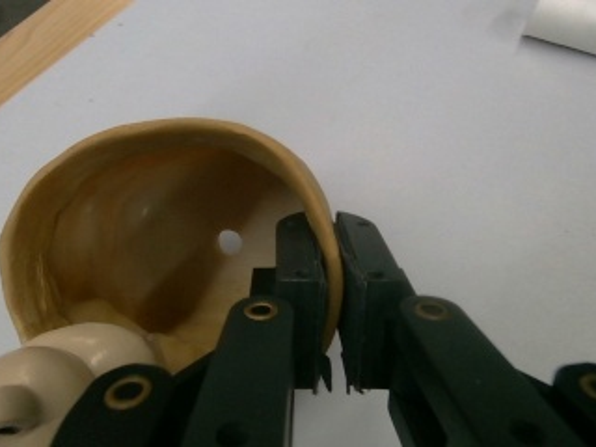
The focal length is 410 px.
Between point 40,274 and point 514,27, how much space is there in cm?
26.1

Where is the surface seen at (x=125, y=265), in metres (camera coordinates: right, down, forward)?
(-0.065, 0.016, 0.150)

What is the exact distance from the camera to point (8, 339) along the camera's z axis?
0.188 metres

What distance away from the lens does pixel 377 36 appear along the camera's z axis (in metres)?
0.239

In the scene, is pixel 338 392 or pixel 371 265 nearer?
pixel 371 265

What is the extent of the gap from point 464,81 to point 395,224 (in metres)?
0.093

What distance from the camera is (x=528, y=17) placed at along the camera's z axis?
211mm

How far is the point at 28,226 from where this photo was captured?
10.9cm

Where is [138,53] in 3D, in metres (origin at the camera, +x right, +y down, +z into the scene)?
(-0.103, -0.110, 0.256)

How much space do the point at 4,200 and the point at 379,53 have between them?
9.01 inches

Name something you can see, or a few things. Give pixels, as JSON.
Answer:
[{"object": "tan hollow shell", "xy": [148, 215]}]

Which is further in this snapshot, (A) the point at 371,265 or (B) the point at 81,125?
(B) the point at 81,125

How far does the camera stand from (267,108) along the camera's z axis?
22.6 cm

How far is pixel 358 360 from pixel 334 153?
0.143m

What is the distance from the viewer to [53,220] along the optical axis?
11.9 cm

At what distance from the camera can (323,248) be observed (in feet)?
0.304

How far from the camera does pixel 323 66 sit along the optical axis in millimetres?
234

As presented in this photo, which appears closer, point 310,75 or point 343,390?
point 343,390
